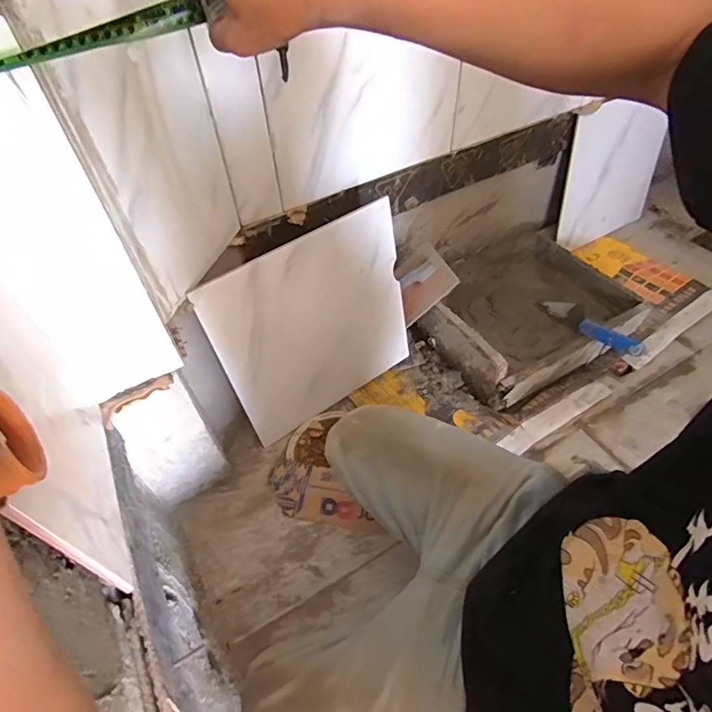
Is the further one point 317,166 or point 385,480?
point 317,166

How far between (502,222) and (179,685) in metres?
1.32

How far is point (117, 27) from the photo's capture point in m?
0.37

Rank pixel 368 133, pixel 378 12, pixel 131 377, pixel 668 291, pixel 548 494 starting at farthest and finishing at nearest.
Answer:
1. pixel 668 291
2. pixel 368 133
3. pixel 131 377
4. pixel 548 494
5. pixel 378 12

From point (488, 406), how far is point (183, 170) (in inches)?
29.08

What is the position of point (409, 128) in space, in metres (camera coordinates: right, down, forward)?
(0.102, -0.432, 0.873)

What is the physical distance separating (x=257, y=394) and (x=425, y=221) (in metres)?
0.60

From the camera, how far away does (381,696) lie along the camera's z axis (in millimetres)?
513

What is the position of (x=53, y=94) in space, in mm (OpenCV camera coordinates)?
(-296, -256, 449)

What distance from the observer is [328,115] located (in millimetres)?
803

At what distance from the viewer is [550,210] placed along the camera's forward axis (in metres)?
1.34

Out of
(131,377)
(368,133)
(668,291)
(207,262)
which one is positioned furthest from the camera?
(668,291)

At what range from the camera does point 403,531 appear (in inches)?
24.91

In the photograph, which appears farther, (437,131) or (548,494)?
(437,131)

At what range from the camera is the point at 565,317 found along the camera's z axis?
1.07 meters

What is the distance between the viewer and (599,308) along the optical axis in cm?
113.3

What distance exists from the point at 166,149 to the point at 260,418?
0.52 meters

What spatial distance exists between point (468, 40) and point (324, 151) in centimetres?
56.0

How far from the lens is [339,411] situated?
1015 mm

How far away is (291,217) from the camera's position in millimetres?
861

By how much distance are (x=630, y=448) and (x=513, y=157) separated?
722 mm

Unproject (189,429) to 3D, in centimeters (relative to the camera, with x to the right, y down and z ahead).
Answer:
(-28.0, 12.3, 77.4)

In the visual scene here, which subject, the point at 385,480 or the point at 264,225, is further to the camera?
the point at 264,225
